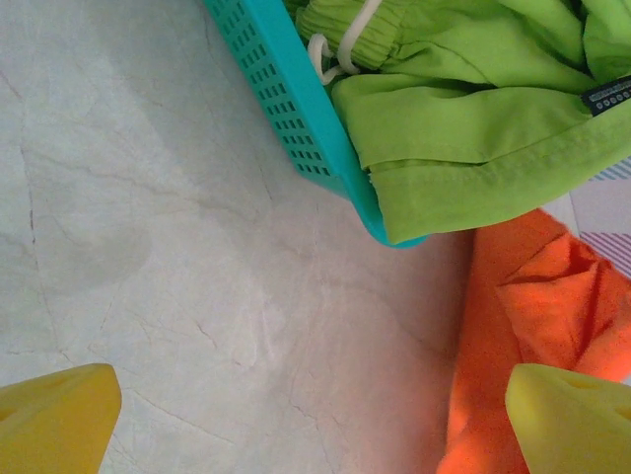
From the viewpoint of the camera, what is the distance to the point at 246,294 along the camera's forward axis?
0.898 ft

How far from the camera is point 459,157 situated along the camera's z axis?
16.5 cm

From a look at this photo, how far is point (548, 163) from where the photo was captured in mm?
156

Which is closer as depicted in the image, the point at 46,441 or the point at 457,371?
the point at 46,441

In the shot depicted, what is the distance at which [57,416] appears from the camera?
7.2 cm

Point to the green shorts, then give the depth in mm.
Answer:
(463, 110), 172 mm

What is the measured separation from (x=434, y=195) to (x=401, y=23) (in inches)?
3.45

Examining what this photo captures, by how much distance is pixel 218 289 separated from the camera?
0.859ft

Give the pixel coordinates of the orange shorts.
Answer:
[532, 327]

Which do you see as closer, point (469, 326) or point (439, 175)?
point (439, 175)

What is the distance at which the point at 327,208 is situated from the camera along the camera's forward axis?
307 millimetres

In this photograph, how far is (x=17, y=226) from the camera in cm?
19.7

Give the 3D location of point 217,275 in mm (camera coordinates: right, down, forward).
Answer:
(-62, 25, 260)

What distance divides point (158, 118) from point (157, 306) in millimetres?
114

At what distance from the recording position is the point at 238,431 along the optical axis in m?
0.279

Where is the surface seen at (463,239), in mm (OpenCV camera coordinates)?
(164, 1, 412)

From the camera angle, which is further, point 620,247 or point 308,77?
point 620,247

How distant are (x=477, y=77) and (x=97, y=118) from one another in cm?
19.9

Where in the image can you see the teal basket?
(297, 110)
